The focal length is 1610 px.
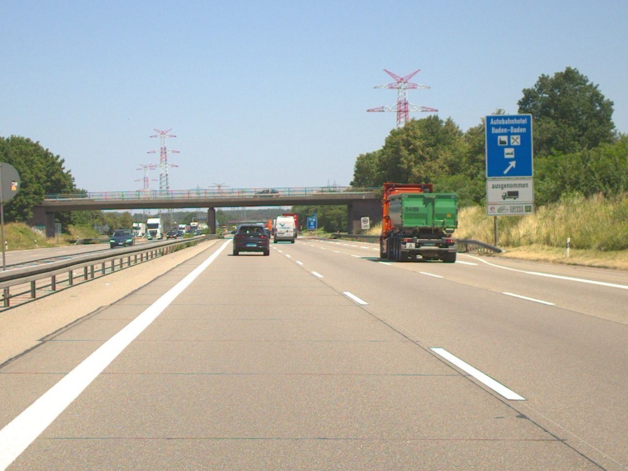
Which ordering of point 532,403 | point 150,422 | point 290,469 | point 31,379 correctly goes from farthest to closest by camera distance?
point 31,379
point 532,403
point 150,422
point 290,469

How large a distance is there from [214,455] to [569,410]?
403cm

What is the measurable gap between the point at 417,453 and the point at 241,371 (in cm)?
613

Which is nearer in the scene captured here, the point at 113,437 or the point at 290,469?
the point at 290,469

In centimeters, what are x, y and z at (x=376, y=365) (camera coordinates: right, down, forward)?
(69, 142, 1777)

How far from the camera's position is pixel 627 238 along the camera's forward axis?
2724 inches

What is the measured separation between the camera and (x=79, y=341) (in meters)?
20.6

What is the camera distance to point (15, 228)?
100ft

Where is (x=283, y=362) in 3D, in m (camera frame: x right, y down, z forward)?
(-0.35, 1.42, 18.08)

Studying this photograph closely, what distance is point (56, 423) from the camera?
12.3m

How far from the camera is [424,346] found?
67.2 ft

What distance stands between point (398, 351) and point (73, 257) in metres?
21.8

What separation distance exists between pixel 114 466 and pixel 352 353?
367 inches

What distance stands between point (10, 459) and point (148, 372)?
20.7 feet

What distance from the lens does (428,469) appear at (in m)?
10.1

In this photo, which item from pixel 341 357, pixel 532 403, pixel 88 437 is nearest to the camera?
pixel 88 437

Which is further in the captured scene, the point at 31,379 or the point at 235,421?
the point at 31,379

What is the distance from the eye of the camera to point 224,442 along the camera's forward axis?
11314 millimetres

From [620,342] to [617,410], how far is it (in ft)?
25.7

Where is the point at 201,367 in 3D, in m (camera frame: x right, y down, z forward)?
(-1.20, 1.40, 17.15)

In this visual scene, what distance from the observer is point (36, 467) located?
10035 millimetres

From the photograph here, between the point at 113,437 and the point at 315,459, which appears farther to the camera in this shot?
the point at 113,437

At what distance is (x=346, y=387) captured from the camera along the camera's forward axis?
50.0ft
